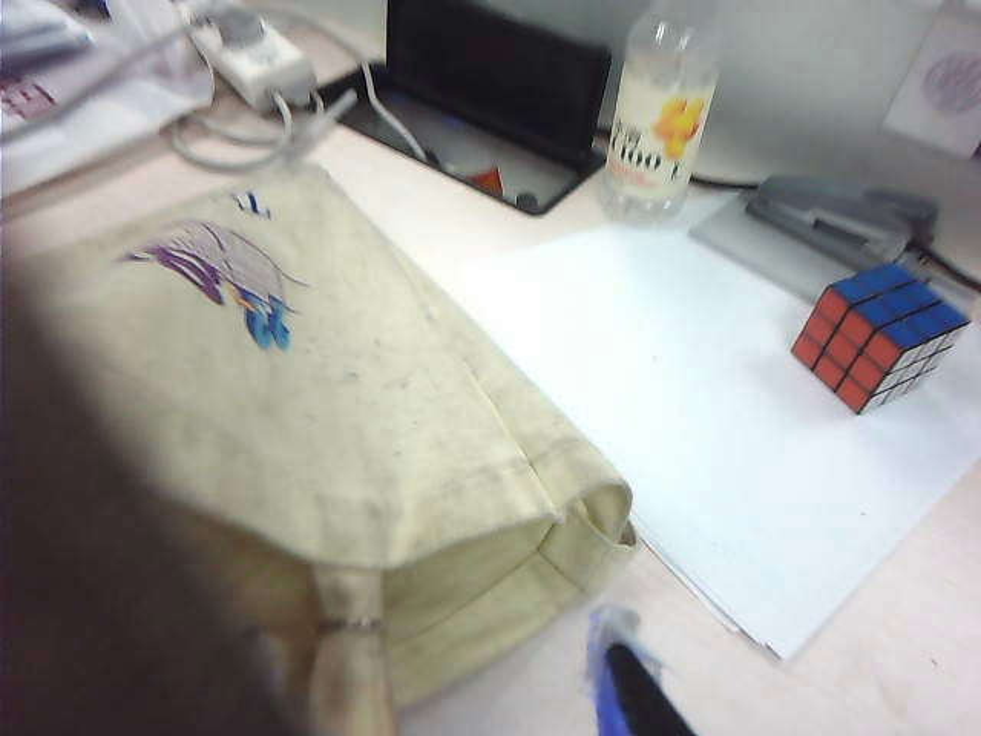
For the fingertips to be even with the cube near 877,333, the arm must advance 279 mm.
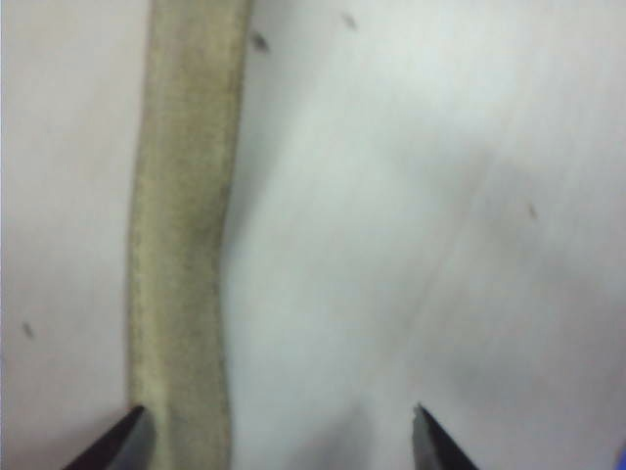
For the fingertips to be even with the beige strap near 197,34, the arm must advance 38 mm.
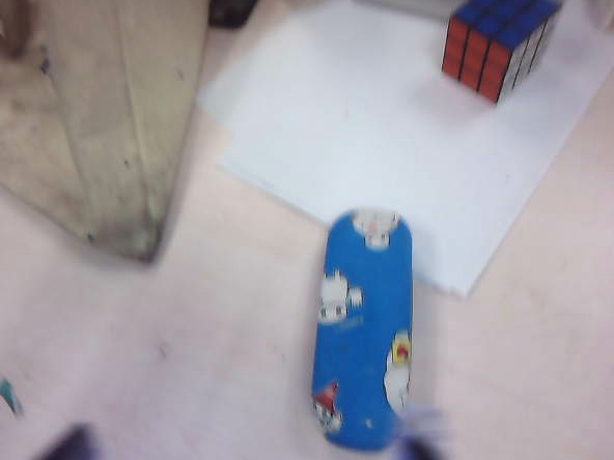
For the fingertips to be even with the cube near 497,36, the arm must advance 315 mm.
